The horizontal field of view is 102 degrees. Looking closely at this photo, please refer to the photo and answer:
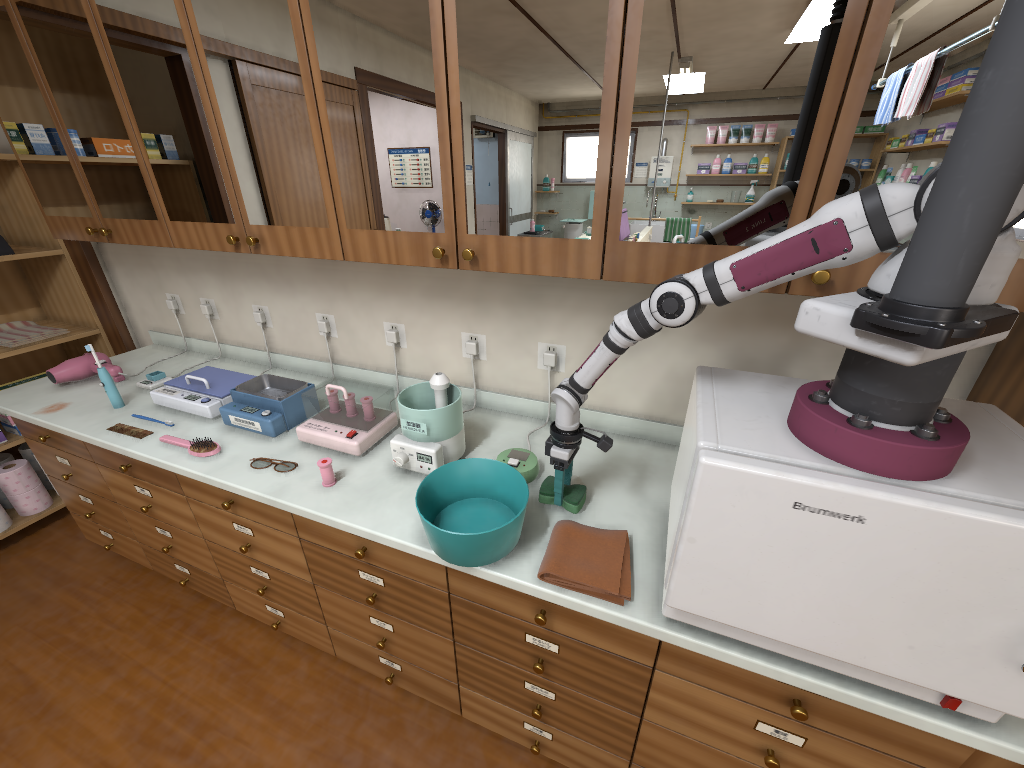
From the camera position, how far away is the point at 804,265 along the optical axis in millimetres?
496

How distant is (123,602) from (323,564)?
1127 mm

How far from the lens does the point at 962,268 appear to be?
0.346 m

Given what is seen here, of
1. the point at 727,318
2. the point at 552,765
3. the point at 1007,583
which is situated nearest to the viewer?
the point at 1007,583

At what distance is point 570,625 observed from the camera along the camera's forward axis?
810 mm

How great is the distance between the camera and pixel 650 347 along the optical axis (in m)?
1.048

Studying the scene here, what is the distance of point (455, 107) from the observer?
805 millimetres

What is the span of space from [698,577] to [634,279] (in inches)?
20.85

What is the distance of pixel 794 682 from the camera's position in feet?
1.999

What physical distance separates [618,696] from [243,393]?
1218 mm

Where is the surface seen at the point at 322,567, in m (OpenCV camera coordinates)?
(-0.491, 0.475, 1.077)

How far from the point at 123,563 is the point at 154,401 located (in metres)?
0.902

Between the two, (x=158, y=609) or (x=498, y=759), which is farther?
(x=158, y=609)

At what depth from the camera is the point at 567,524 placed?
2.730ft

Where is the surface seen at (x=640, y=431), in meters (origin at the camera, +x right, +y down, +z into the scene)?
(0.353, 0.130, 1.141)

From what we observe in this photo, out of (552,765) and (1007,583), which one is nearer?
(1007,583)

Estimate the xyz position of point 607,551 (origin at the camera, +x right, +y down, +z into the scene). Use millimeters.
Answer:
(178, 313, 777)

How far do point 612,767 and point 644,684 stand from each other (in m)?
0.351

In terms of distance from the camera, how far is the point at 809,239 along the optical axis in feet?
1.586

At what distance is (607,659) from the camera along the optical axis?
81.1cm

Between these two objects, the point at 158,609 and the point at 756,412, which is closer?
the point at 756,412

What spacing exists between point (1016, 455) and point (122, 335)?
2696mm

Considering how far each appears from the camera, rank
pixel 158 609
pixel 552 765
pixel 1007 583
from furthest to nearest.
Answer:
1. pixel 158 609
2. pixel 552 765
3. pixel 1007 583
